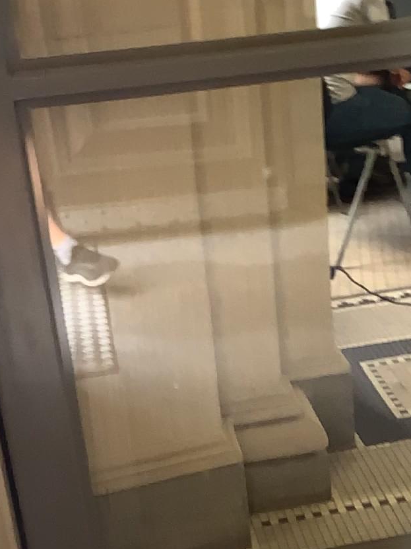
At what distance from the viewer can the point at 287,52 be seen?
6.25 ft

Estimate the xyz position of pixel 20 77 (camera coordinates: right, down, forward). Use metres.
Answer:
(-0.31, -0.33, 1.81)

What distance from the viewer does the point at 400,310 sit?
362cm

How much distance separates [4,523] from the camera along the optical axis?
2.00 metres

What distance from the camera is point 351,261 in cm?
404

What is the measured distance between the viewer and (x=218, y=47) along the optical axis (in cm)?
191

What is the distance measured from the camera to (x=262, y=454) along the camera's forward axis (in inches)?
98.7

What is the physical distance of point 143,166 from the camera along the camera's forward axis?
2.15 m

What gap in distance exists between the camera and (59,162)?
6.77ft

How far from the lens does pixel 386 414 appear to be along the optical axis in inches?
114
